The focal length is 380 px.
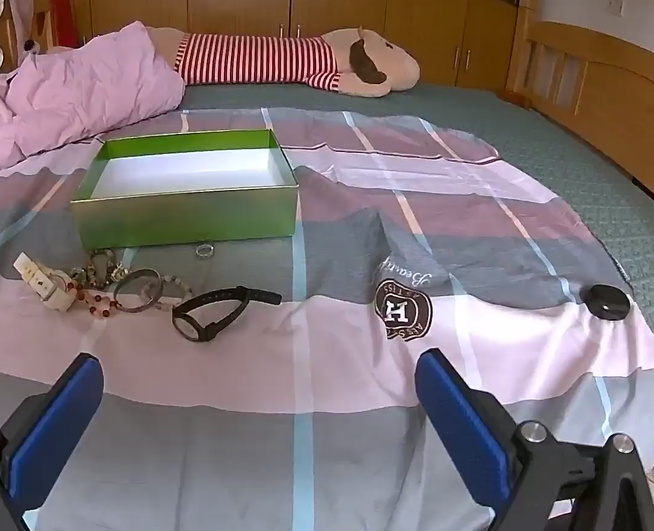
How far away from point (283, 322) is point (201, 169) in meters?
0.331

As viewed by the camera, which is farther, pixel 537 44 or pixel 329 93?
pixel 537 44

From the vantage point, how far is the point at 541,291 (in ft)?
1.486

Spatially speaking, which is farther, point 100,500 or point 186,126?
point 186,126

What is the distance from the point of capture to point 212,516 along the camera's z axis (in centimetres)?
21.5

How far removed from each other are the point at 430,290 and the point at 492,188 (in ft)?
1.216

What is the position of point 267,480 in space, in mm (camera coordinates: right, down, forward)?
(-38, 161, 245)

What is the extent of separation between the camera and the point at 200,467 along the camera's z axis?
24.2 centimetres

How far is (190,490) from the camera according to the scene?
22.6 cm

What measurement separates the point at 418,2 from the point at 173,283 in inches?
57.72

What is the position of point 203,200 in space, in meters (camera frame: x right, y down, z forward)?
(-0.139, -0.074, 0.405)

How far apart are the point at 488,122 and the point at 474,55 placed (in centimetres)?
58.6

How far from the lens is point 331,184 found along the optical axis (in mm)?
553

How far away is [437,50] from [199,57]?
985mm

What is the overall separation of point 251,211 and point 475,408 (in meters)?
0.385

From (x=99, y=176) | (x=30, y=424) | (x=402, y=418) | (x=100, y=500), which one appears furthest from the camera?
(x=99, y=176)

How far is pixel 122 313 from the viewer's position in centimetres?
34.1

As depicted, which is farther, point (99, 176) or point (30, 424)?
point (99, 176)

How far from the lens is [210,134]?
1.805 feet

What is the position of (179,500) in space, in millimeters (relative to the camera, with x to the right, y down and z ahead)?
(-98, 174, 219)

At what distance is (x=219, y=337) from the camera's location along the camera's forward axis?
342 millimetres

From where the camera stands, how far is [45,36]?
824 millimetres

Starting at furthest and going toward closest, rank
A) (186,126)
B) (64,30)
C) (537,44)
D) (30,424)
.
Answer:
(537,44) → (64,30) → (186,126) → (30,424)
